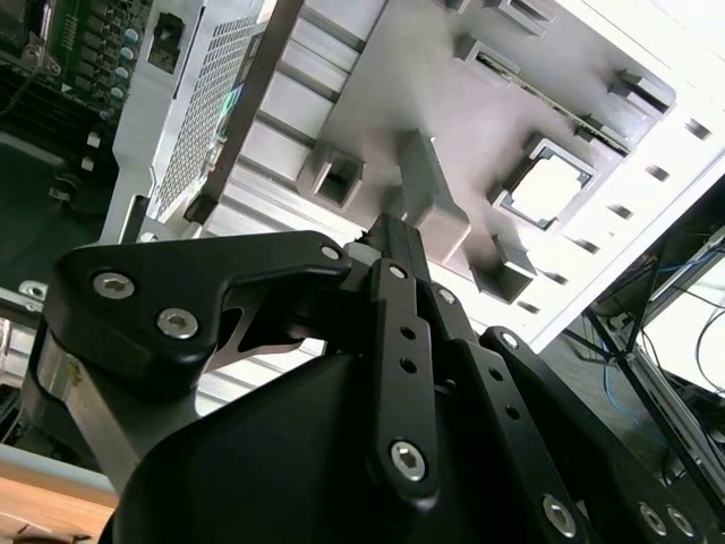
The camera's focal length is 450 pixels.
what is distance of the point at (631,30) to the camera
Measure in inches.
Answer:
12.0
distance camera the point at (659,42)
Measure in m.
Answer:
0.310
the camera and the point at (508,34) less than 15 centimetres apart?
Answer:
no
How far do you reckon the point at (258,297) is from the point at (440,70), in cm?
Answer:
27.8
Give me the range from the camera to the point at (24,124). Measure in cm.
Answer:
32.5
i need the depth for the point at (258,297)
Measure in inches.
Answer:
3.8
